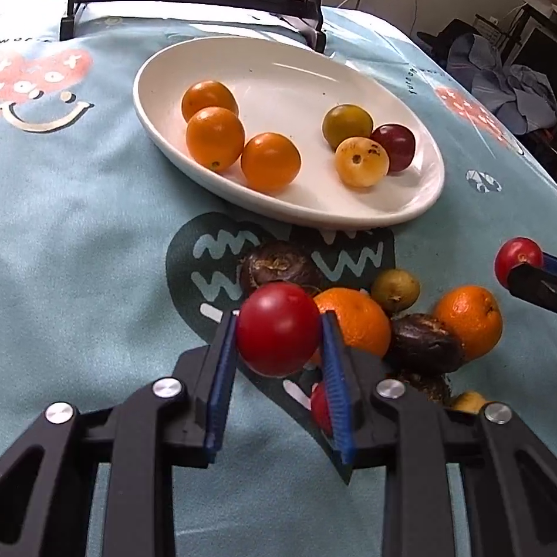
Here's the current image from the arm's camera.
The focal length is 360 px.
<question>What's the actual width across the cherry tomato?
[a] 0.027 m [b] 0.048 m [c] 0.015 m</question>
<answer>[a]</answer>
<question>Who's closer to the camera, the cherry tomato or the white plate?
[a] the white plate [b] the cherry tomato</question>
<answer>[b]</answer>
